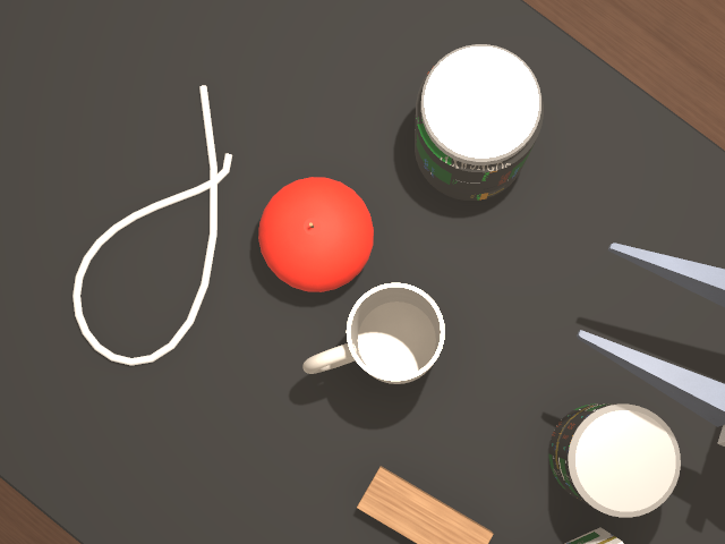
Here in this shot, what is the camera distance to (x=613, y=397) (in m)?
0.855

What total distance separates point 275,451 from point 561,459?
217 mm

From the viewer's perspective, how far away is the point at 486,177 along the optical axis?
78.1 centimetres

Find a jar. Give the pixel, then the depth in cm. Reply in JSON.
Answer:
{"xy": [476, 121], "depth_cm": 74.7}

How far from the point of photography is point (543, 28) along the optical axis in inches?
35.02

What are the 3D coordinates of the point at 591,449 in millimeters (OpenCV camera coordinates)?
(150, 116, 743)

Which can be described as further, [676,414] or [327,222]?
[676,414]

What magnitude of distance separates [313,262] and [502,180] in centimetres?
14.8

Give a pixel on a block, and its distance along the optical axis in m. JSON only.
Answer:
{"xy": [418, 512], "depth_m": 0.831}

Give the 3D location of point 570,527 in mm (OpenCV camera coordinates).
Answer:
(155, 190, 845)

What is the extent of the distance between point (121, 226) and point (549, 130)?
1.109 ft

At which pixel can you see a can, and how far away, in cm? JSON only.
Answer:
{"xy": [615, 458], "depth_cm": 74.2}

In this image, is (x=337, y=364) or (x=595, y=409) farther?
(x=337, y=364)

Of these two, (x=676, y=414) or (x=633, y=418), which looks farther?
(x=676, y=414)

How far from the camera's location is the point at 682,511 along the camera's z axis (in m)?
0.844

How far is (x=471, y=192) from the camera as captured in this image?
2.737ft

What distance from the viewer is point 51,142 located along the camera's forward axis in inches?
35.18

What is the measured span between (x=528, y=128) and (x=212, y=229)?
266 mm

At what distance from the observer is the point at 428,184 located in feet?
2.883

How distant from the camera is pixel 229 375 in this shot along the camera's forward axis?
2.847ft
